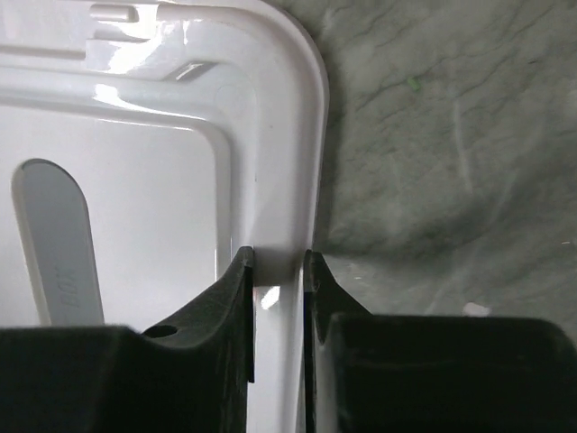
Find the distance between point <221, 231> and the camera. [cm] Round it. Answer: About 16 cm.
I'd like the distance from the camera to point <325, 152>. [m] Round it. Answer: Depth: 0.14 m.
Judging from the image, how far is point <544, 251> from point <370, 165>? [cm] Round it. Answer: I get 7 cm.
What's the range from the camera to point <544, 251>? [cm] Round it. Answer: Roughly 13 cm.
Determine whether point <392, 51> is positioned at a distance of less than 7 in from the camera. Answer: Yes
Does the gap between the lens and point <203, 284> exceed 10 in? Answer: No
